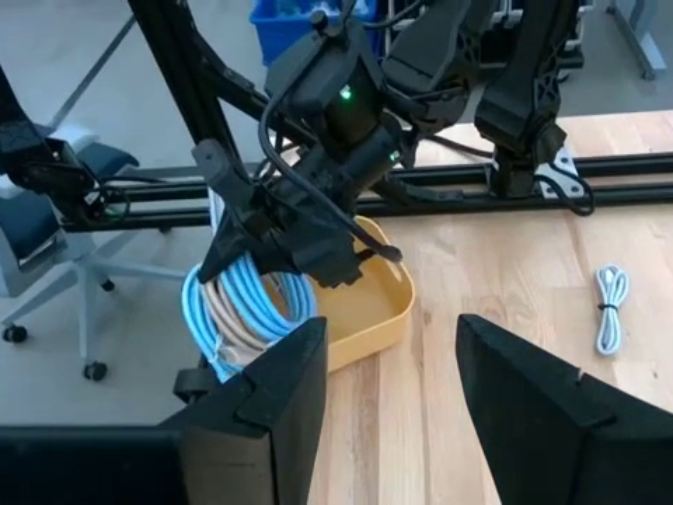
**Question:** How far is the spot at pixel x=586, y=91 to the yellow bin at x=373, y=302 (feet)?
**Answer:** 6.6 ft

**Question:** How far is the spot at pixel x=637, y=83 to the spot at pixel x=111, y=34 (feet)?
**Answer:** 10.0 ft

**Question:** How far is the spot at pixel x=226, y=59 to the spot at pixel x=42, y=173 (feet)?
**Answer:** 7.2 ft

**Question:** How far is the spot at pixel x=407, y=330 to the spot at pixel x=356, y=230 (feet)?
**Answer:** 0.6 ft

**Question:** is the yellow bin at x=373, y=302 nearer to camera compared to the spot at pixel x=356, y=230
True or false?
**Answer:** False

